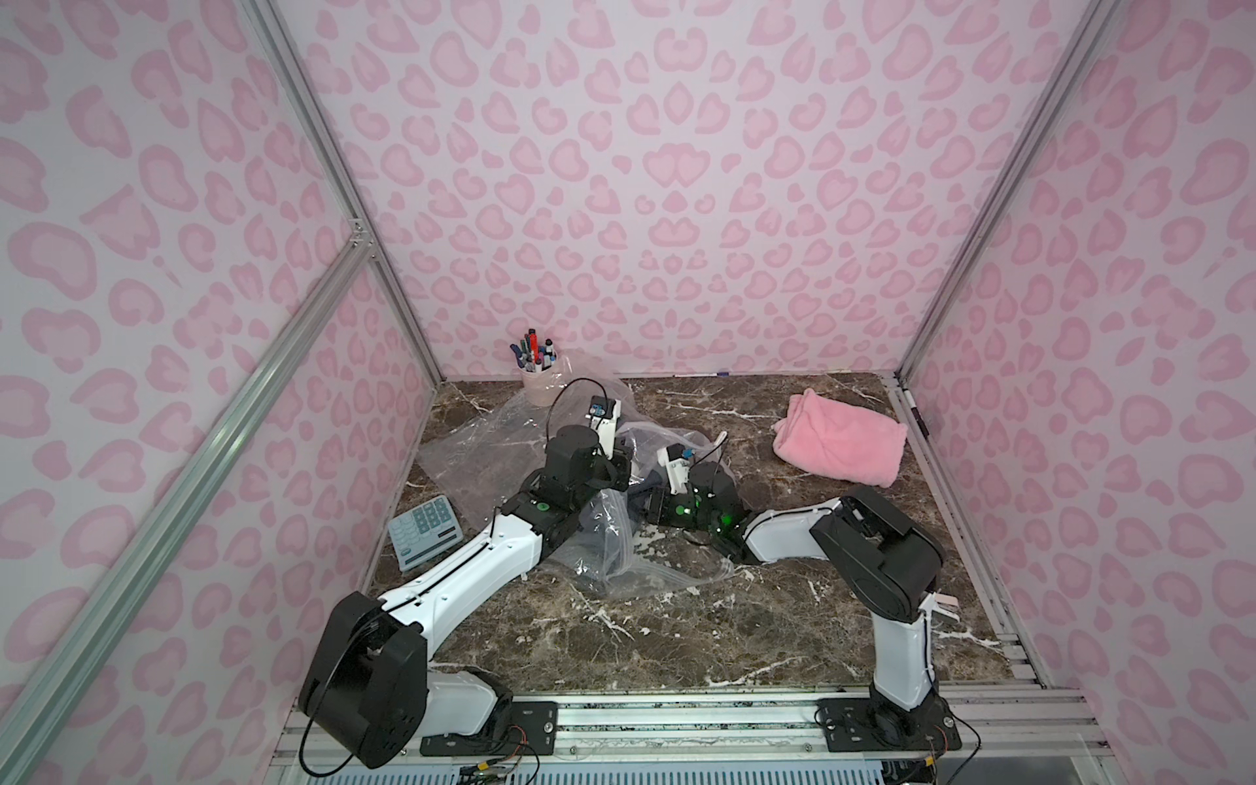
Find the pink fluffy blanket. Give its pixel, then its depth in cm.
(828, 437), 106.2 cm
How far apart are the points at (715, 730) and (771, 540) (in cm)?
32.8
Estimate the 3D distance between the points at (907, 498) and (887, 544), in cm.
53.7
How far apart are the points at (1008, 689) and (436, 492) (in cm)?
108.9
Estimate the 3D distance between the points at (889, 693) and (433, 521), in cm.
82.1
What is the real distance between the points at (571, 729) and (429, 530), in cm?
44.5
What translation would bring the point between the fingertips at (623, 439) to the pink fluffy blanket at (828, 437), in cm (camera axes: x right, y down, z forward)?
43.4, 0.6, 22.1
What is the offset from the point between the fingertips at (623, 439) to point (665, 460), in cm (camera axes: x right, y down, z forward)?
7.3, 3.9, 3.8
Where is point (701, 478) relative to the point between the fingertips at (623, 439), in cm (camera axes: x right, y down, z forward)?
12.6, 5.7, -7.3
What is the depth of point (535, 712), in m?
0.762
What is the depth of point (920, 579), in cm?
51.9
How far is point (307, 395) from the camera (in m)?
0.824
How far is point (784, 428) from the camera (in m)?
1.091
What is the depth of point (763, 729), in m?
0.763
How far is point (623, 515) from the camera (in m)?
0.796
